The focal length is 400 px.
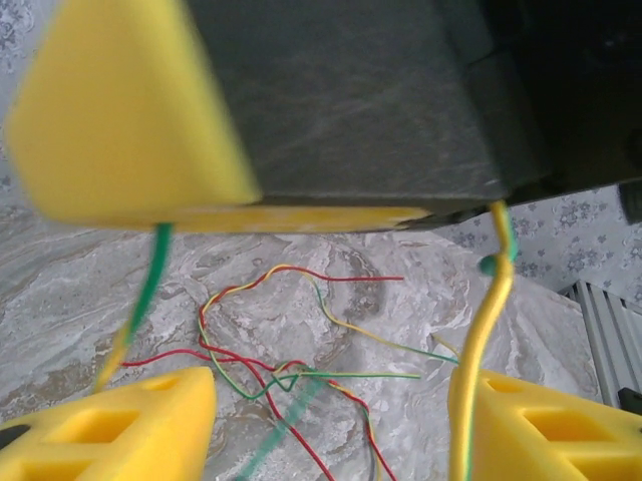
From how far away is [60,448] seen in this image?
0.191ft

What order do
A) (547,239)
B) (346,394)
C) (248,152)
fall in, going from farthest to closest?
(547,239), (346,394), (248,152)

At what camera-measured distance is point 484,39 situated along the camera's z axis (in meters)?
0.06

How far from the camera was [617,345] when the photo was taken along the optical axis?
1.793ft

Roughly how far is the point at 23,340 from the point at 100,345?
57mm

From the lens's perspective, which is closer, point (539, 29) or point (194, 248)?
point (539, 29)

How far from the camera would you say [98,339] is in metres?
0.34

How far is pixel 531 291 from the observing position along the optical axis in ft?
1.92

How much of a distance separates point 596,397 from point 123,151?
572mm

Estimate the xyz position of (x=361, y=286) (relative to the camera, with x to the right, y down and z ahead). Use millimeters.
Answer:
(44, 55, 482)

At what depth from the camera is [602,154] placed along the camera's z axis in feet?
0.19

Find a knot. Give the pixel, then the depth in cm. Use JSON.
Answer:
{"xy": [273, 373], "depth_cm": 36.1}

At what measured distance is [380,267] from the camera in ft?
1.71

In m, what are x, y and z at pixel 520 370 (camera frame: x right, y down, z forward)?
(0.227, 0.151, 0.457)

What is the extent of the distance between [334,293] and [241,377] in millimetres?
153

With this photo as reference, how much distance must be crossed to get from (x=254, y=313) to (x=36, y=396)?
18.7cm

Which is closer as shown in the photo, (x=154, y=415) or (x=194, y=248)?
(x=154, y=415)

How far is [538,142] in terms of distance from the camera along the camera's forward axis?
61mm
